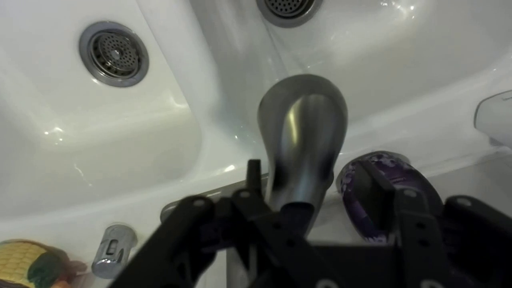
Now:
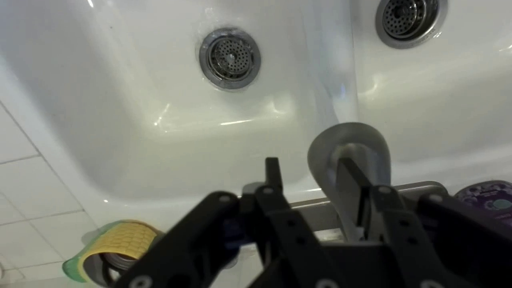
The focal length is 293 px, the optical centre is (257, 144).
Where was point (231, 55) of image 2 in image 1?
[116, 51]
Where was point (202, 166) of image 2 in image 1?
[96, 172]
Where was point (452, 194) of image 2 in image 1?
[339, 170]
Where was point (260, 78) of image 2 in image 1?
[151, 73]
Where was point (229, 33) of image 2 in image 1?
[109, 27]
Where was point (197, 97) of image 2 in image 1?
[90, 98]
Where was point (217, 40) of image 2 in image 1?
[97, 35]
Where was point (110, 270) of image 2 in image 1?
out of view
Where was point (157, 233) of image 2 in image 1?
[47, 250]
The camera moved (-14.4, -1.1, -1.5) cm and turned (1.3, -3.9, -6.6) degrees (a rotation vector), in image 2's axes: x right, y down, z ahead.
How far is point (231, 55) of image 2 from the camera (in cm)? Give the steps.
Match in image 1: (116, 51)
Lens distortion: small
With the camera's turn undone = (116, 51) rotated by (-1.3, 3.9, 6.6) degrees = (151, 47)
Shift in x = 151 - 231 = -80 px
Pixels from centre = 151 - 257 = -106 px
Depth = (focal length * move right - pixels from centre * move ahead) / shift = (293 * (-14.4) - (-106) * (-1.5)) / (-80) = (-4219.2 - 159) / (-80) = -4378.2 / (-80) = 54.7 cm
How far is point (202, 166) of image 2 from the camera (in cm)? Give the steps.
Match in image 1: (96, 172)
Lens distortion: small
With the camera's turn undone = (96, 172) rotated by (-1.3, 3.9, 6.6) degrees = (118, 161)
Shift in x = 118 - 202 = -84 px
Pixels from centre = 118 - 257 = -139 px
Depth = (focal length * move right - pixels from centre * move ahead) / shift = (293 * (-14.4) - (-139) * (-1.5)) / (-84) = (-4219.2 - 208.5) / (-84) = -4427.7 / (-84) = 52.7 cm
